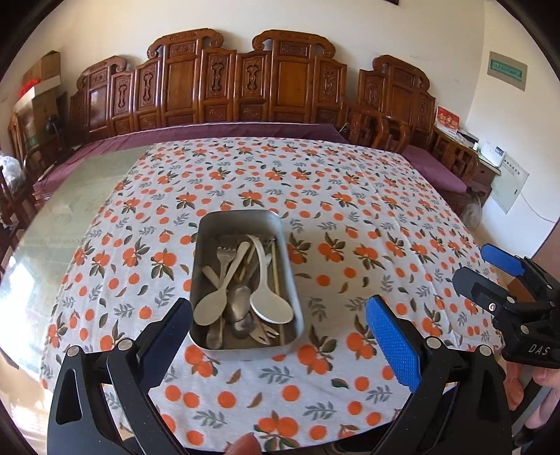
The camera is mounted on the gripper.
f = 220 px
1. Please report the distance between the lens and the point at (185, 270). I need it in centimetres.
It's 30.7 centimetres away.
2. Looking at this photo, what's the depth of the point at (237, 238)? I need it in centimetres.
Maybe 35.6 centimetres.
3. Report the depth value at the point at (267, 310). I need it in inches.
Maybe 9.5 inches.
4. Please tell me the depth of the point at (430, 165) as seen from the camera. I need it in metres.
About 1.021 metres from the camera.
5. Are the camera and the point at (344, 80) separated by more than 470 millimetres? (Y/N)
Y
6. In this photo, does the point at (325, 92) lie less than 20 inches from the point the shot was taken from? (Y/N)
N
